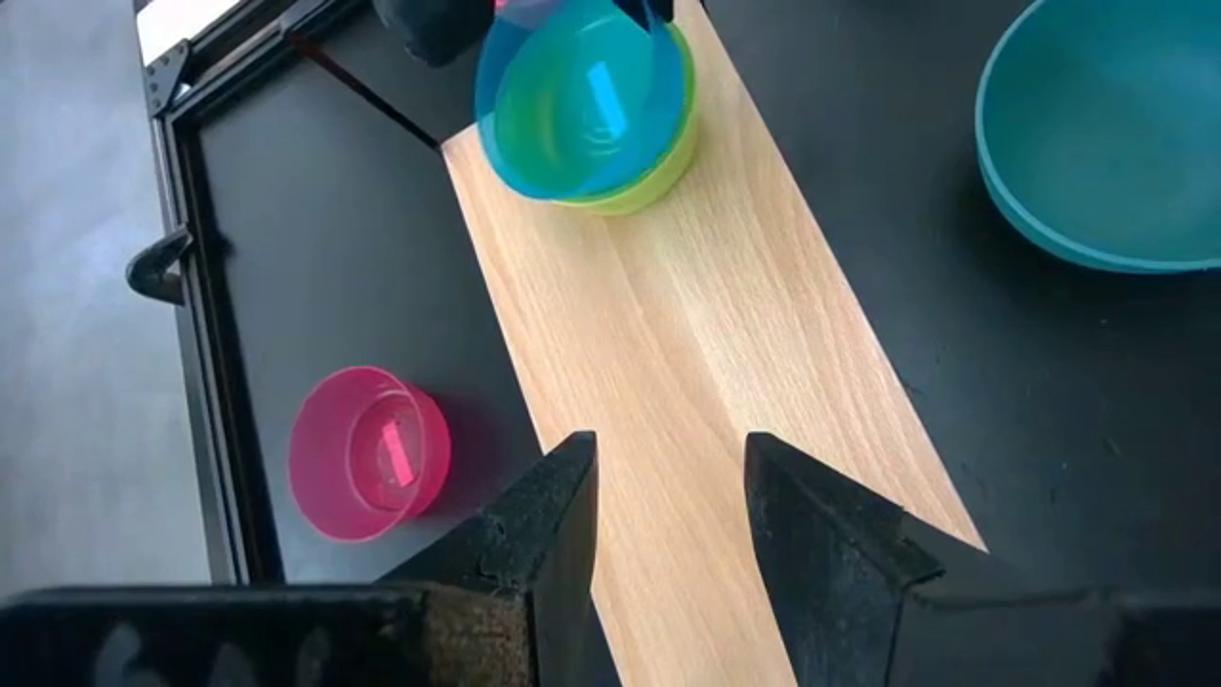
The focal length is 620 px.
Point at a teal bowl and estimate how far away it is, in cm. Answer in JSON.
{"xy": [1107, 134], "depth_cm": 32.4}
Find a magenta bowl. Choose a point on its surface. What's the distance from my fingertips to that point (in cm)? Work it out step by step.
Where the fingertips would meet: pixel (673, 457), depth ≈ 11.0 cm
Magenta bowl: pixel (372, 453), depth ≈ 46.6 cm
Forward = object depth - fingertip depth = 46.6 - 11.0 = 35.6 cm
Right of the fingertips ≈ -19.4 cm
Down from the fingertips ≈ 5.9 cm
Total distance = √(forward² + right² + down²) = √(35.6² + (-19.4)² + 5.9²) = 41.0 cm
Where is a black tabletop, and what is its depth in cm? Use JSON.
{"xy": [327, 287], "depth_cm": 51.0}
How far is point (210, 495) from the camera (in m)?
0.51
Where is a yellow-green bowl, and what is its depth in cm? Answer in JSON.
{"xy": [640, 184], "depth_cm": 33.6}
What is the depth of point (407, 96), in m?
0.51
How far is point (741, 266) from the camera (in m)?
0.35
